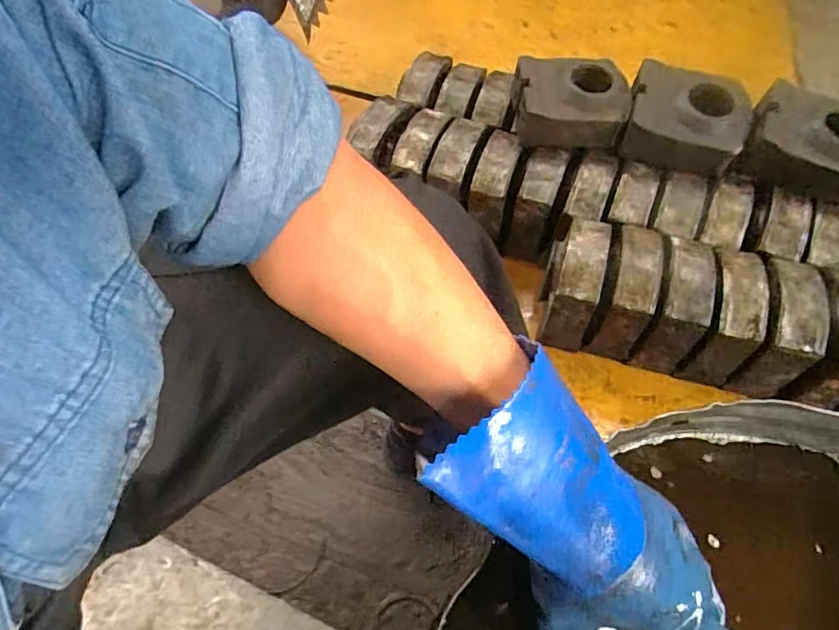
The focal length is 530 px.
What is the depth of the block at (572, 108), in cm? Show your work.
Edges: (513, 98), (632, 99)
Actual size ~ 20.4 cm
Size in the image = sqrt((632 - 513)**2 + (99 - 98)**2) = 119 px
Distance from the camera = focal length * actual size / size in the image = 530 * 20.4 / 119 = 90.9 cm
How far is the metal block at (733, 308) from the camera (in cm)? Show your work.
Edges: (754, 254), (709, 384)
Actual size ~ 21.3 cm
Size in the image = sqrt((754 - 709)**2 + (384 - 254)**2) = 138 px
Distance from the camera = focal length * actual size / size in the image = 530 * 21.3 / 138 = 81.8 cm
